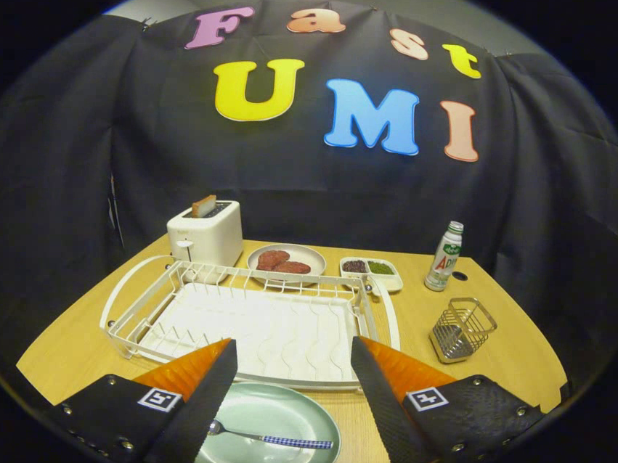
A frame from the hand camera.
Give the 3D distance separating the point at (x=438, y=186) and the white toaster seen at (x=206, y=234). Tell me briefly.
It comes to 856 mm.
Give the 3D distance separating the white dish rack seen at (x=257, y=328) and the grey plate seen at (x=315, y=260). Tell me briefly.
It comes to 310 mm.
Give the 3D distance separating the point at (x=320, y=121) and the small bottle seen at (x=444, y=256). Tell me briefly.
It comes to 633 mm.
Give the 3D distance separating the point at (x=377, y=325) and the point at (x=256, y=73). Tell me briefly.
It comes to 981 mm.
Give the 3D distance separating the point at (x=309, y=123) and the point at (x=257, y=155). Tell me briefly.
It comes to 224 mm.
